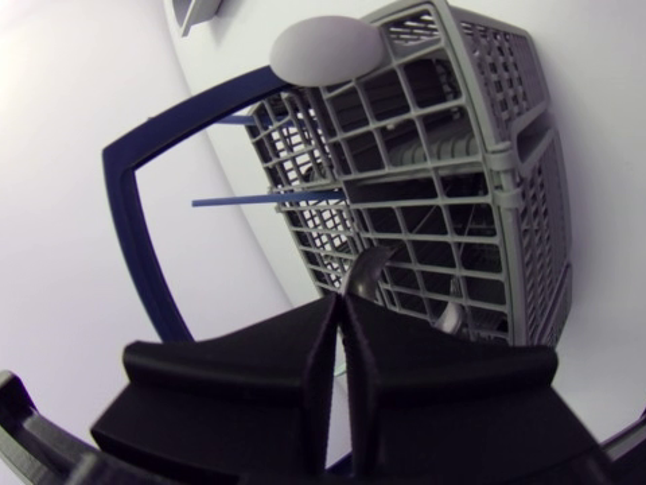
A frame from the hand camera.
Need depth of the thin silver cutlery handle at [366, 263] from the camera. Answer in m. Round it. 0.12
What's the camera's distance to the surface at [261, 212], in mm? 568
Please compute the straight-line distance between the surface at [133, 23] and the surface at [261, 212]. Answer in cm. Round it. 61
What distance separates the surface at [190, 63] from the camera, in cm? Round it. 52
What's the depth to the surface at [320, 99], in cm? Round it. 12
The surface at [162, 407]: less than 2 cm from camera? No.
